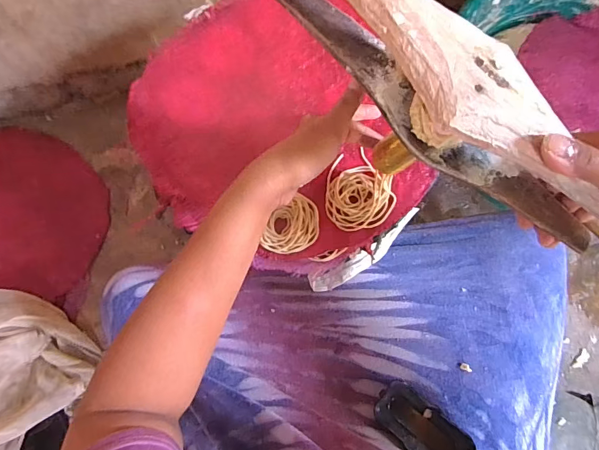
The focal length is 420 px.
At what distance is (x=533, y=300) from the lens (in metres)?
0.46

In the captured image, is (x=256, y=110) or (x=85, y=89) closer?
(x=256, y=110)

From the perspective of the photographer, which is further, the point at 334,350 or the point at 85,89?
the point at 85,89

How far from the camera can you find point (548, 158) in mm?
251

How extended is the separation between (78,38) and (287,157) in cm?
55.2

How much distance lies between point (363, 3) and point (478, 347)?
1.235 ft

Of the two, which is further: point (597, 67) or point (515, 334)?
point (597, 67)

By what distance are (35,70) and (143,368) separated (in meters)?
0.65

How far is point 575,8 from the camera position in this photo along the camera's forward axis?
28.19 inches

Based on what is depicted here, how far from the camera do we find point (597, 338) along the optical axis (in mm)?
631

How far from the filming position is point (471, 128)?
0.26 metres

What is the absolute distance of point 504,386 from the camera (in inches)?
17.30

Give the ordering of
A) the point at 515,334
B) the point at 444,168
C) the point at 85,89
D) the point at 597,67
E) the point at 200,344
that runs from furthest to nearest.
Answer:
the point at 85,89 → the point at 597,67 → the point at 515,334 → the point at 200,344 → the point at 444,168

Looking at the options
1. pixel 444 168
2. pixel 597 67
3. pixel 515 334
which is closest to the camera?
pixel 444 168

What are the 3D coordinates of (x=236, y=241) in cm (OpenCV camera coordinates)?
(-5.0, 1.5, 34.8)

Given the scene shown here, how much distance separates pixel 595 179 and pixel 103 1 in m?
0.69

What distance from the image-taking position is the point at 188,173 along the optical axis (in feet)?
1.57

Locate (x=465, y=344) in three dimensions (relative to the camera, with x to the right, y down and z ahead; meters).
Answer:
(0.194, 0.139, 0.458)

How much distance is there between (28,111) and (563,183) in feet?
2.90

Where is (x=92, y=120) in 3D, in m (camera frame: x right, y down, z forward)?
(-0.381, -0.191, 0.838)

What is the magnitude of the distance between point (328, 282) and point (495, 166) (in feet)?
0.81

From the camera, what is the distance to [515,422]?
430 mm

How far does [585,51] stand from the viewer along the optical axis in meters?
0.68
